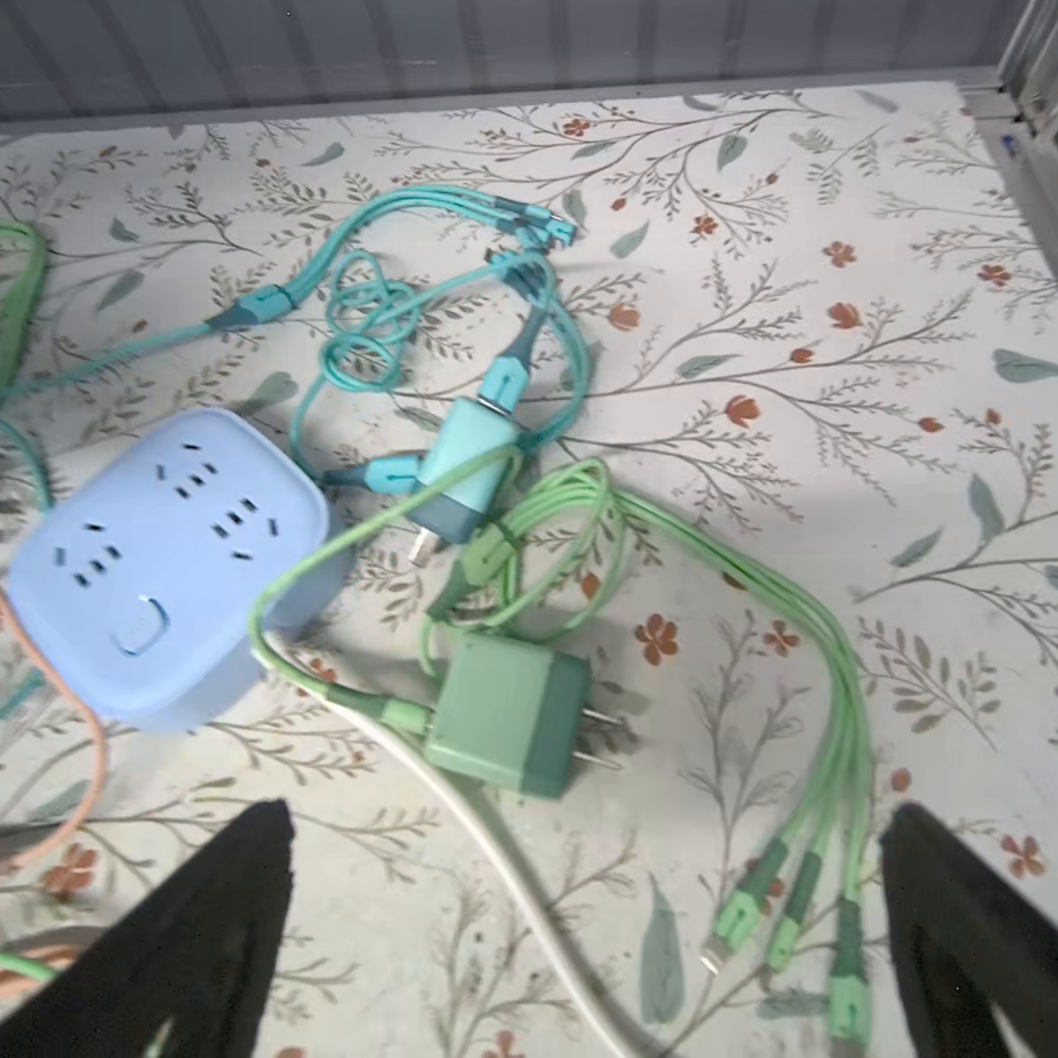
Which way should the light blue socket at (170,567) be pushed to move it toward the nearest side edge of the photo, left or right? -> left
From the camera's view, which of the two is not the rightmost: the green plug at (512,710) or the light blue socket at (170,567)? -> the light blue socket
